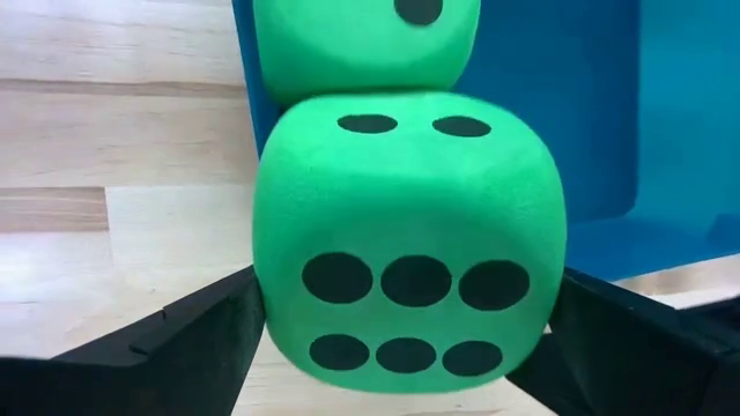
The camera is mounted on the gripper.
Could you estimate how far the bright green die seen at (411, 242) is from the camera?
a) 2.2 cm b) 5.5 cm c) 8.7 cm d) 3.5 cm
c
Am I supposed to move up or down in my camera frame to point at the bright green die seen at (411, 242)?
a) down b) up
b
